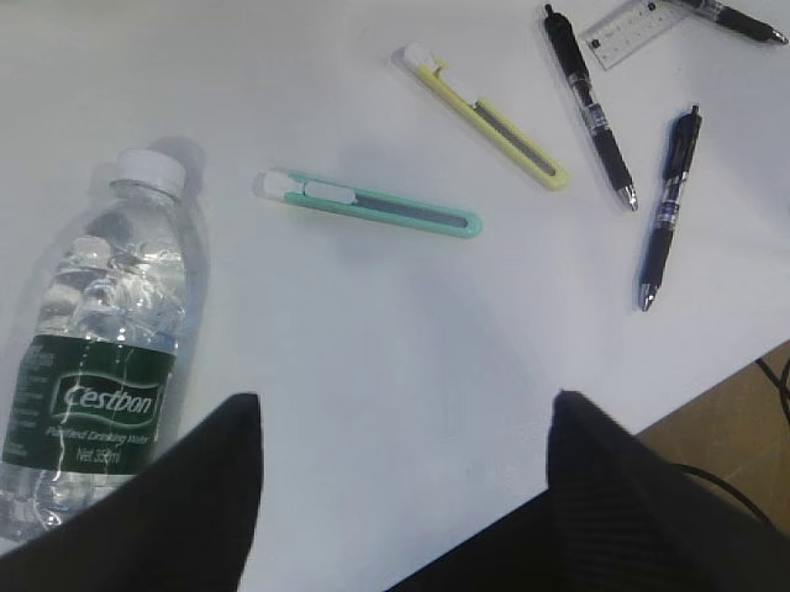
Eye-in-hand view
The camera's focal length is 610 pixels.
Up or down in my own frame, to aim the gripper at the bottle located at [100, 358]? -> down
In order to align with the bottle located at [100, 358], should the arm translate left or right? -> left
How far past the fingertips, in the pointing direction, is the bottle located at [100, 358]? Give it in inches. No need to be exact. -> 5
